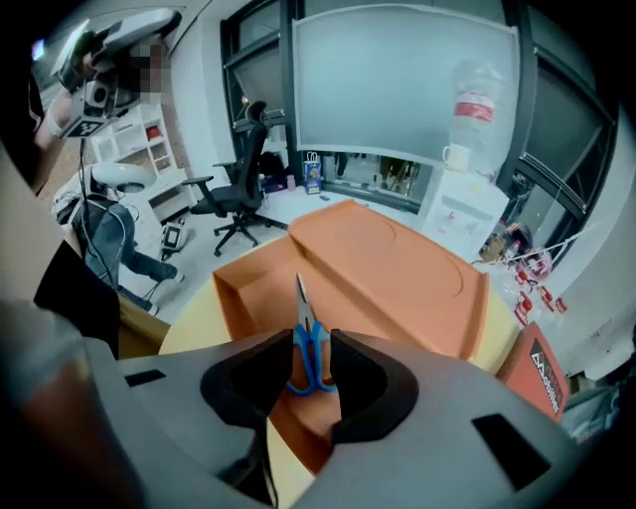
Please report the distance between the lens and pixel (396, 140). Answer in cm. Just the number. 84.5
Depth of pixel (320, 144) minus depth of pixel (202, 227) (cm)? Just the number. -45.3
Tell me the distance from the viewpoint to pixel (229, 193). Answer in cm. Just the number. 109.6
